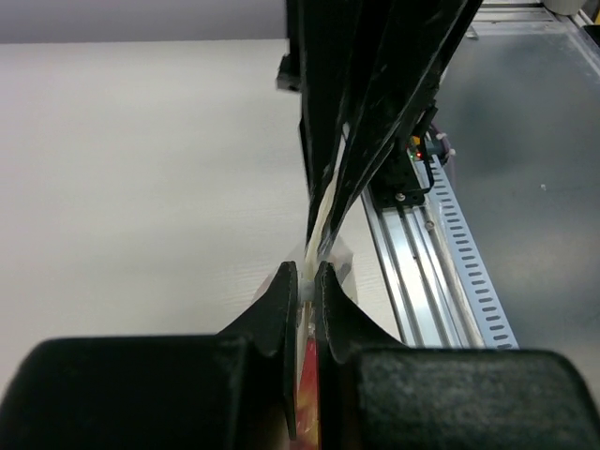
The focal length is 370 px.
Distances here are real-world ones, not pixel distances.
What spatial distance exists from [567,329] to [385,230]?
0.789 feet

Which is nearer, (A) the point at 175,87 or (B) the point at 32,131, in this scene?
(B) the point at 32,131

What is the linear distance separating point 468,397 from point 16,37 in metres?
0.780

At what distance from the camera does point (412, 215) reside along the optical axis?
1.584ft

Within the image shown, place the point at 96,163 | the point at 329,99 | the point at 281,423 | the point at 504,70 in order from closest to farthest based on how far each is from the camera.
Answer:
the point at 281,423 < the point at 329,99 < the point at 96,163 < the point at 504,70

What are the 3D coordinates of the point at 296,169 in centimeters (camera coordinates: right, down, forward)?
(-1.1, -7.7, 49.9)

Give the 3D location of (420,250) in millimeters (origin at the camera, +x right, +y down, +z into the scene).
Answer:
(145, 31, 458)

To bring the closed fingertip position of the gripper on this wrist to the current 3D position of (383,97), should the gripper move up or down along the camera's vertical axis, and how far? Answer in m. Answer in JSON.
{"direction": "up", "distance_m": 0.067}

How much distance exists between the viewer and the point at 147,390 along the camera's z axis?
0.103 ft

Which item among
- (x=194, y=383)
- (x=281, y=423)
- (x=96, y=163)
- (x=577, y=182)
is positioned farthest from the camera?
(x=577, y=182)

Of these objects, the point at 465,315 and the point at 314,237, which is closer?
the point at 314,237

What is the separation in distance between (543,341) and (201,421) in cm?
49.3

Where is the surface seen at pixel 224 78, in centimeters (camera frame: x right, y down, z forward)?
(-12.5, -23.0, 56.9)

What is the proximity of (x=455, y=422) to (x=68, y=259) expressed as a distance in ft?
1.530

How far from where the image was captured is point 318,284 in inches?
4.67

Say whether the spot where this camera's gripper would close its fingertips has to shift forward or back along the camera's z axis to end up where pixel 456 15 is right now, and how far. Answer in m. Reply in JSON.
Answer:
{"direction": "back", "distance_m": 0.036}

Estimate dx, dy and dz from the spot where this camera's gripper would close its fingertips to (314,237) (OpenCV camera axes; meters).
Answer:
(0.003, -0.014, 0.018)

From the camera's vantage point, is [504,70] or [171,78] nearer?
[171,78]

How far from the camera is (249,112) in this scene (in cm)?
54.0

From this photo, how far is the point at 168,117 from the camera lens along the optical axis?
0.518m

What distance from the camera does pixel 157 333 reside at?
0.377 meters

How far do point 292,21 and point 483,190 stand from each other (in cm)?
45.4

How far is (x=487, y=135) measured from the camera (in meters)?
0.566

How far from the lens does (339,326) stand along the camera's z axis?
8.4cm

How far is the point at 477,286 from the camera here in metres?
0.441

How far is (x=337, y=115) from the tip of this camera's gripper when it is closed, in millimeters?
64

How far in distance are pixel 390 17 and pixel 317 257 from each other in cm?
9.7
